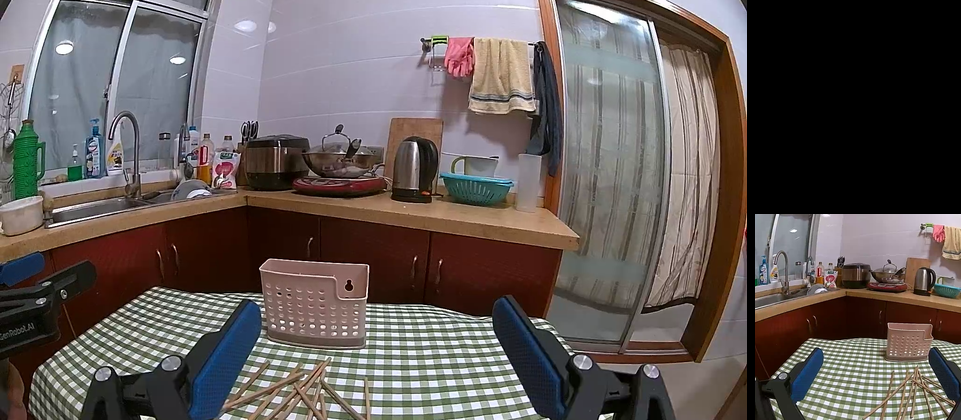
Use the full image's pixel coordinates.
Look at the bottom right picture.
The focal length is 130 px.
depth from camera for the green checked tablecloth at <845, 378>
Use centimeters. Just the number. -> 40.0
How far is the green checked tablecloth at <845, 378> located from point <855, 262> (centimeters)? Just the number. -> 147.9
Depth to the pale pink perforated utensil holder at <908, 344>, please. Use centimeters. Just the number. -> 44.4
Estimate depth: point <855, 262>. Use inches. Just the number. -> 61.3
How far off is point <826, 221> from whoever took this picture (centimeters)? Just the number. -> 127.5
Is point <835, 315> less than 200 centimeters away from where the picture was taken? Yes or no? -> Yes
